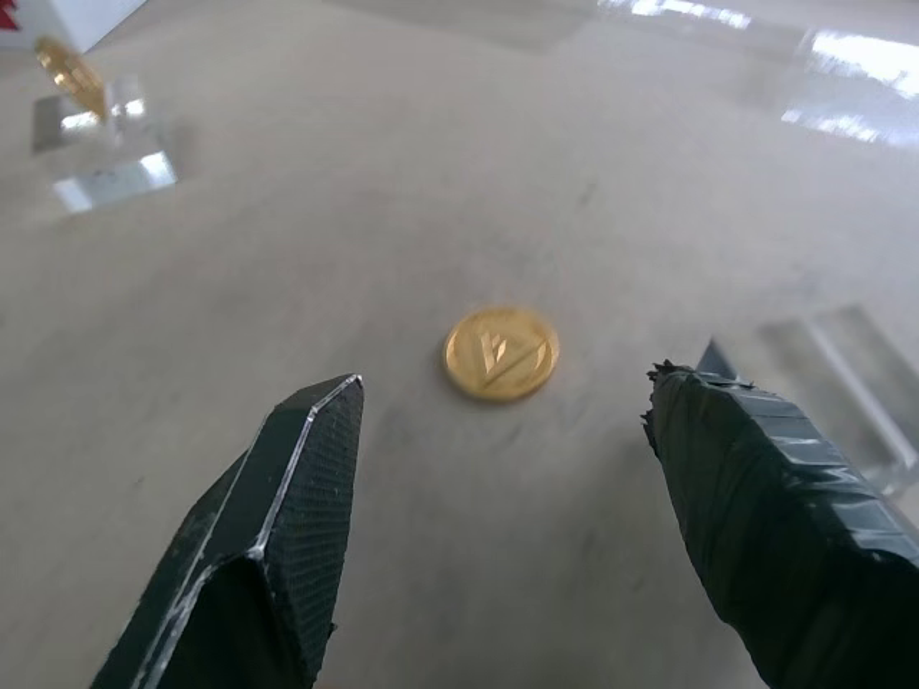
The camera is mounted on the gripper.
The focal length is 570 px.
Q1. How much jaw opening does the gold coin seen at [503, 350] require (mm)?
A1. Just about 24 mm.

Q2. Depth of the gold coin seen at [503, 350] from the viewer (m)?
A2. Close to 0.119 m.

